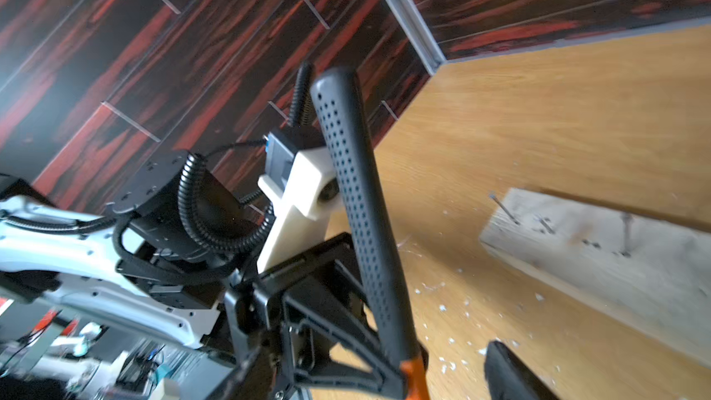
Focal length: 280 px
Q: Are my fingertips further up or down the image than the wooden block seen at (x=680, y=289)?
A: The fingertips are further down in the image.
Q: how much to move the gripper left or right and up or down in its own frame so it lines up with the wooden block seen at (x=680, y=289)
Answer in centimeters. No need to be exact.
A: It's 23 centimeters right and 6 centimeters down in the gripper's frame.
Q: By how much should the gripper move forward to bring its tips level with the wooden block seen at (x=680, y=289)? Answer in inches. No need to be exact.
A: I'd say 4 inches.
